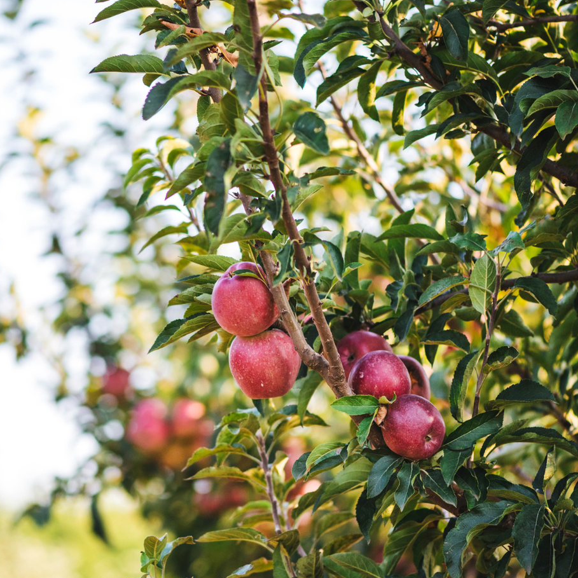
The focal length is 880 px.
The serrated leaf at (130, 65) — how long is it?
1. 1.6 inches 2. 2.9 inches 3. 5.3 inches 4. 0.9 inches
2
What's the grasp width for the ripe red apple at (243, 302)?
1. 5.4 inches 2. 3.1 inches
2
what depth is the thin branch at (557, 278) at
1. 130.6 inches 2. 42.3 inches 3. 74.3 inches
2
